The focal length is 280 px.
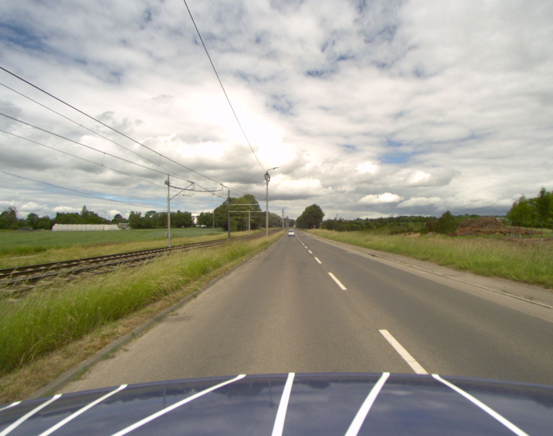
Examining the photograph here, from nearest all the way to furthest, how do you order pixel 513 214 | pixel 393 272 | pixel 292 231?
pixel 393 272 → pixel 513 214 → pixel 292 231

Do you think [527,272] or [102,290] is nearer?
[102,290]

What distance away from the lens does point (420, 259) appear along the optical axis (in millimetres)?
13717

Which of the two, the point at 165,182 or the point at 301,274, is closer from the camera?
the point at 301,274

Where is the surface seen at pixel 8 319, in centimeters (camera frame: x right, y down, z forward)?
(-311, 119, 338)

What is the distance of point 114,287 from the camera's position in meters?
4.75

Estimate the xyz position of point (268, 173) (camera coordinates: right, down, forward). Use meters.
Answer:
(-0.89, -5.20, 33.32)

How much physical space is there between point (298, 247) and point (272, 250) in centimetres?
372

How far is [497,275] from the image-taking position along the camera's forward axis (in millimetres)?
8669

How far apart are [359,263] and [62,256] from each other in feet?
64.6

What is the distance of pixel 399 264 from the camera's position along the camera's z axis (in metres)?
13.1

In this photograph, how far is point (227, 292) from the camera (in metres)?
7.85

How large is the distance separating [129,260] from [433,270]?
16549mm

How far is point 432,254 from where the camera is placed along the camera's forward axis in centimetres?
1354

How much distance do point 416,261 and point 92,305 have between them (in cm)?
1386

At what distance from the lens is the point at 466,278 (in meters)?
9.24

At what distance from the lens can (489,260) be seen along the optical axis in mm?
10151

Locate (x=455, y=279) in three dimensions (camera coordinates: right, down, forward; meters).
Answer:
(6.10, 2.09, 9.08)

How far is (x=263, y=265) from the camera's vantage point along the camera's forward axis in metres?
13.5

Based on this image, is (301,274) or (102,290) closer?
(102,290)

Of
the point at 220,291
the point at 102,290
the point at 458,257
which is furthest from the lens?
the point at 458,257

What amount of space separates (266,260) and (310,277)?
6.40 meters

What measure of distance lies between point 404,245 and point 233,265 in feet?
38.5
